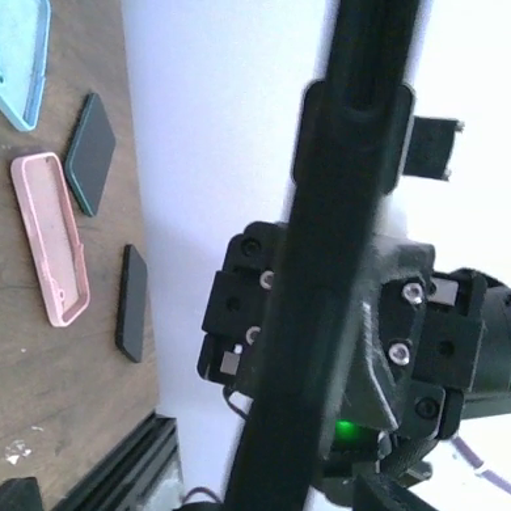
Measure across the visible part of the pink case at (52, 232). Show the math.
Physical size ≈ 15.8 cm
Edges: (32, 155), (75, 319)
Size in pixels = √((75 − 32)² + (319 − 155)²) = 170 px
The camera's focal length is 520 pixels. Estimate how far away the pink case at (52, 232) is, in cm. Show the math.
Depth = focal length × physical size ÷ size in pixels = 520 × 15.8 ÷ 170 = 48.3 cm
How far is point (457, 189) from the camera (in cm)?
69.5
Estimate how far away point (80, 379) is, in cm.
52.3
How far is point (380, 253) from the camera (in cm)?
13.3
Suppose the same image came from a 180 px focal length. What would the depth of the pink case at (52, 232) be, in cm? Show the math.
Depth = focal length × physical size ÷ size in pixels = 180 × 15.8 ÷ 170 = 16.7 cm
